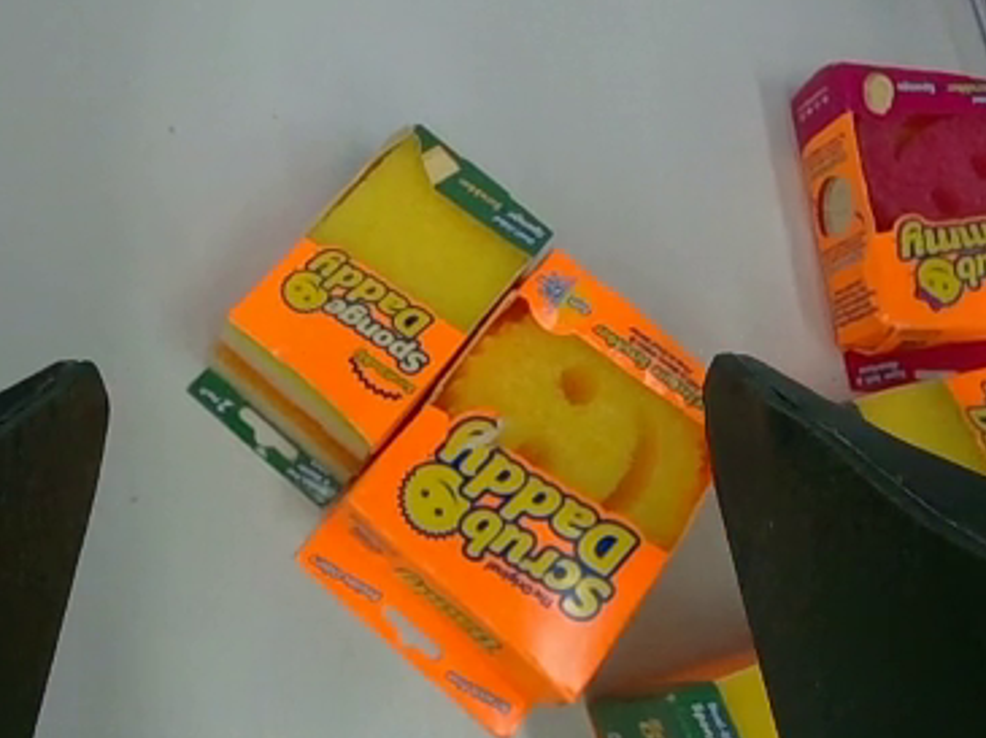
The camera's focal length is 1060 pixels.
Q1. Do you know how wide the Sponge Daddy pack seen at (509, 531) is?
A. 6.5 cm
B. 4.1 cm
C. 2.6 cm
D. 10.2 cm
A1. D

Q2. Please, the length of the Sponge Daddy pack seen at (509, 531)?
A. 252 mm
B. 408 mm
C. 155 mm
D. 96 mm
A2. C

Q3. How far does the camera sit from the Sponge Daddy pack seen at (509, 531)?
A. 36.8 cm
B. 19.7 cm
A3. A

